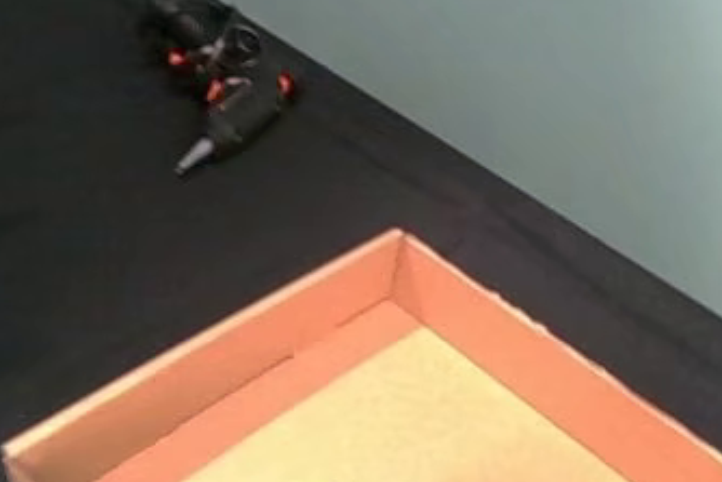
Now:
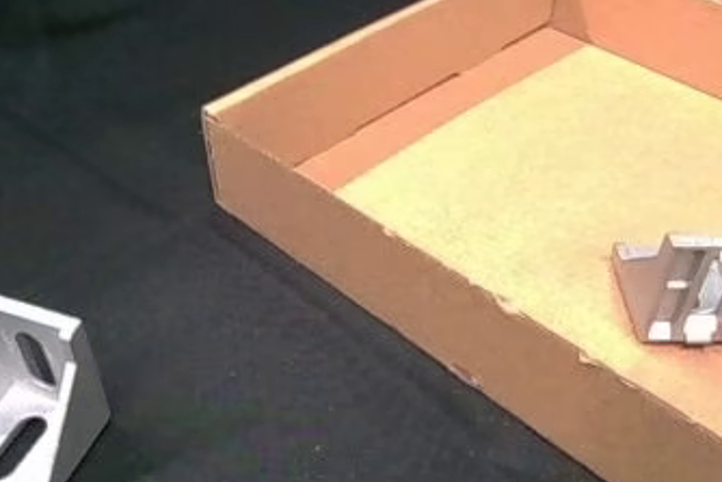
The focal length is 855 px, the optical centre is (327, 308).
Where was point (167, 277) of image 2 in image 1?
out of view
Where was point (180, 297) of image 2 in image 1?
out of view
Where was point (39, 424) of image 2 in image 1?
out of view
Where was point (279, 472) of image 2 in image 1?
out of view
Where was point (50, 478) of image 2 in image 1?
out of view
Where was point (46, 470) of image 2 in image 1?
out of view
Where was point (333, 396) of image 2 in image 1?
out of view
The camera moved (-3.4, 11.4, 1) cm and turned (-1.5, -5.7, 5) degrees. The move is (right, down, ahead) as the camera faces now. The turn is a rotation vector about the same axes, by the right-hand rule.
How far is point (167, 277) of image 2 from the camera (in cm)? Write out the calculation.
Same point in image 1: out of view, so can't triangulate
Depth by eye ≈ 28.4 cm
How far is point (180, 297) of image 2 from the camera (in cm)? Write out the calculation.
Same point in image 1: out of view, so can't triangulate
Depth by eye ≈ 27.7 cm
